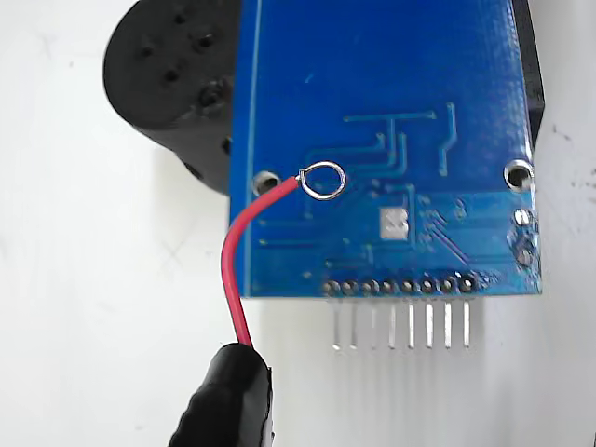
Work out how far the circuit board at (391, 94) is from the camera's viewpoint. No need to be exact. ~18 centimetres
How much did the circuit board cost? The photo doesn't show the circuit board's price, so I can't tell.
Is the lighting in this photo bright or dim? Bright
Of pixel (51, 63) and pixel (403, 189), which sits deeper in the scene? pixel (51, 63)
Not the pixel distance, the real one: how far is pixel (49, 47) from the circuit board at (391, 94)? No need to be exact. ~23 centimetres
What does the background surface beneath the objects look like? It is a plain white surface with a few faint marks.
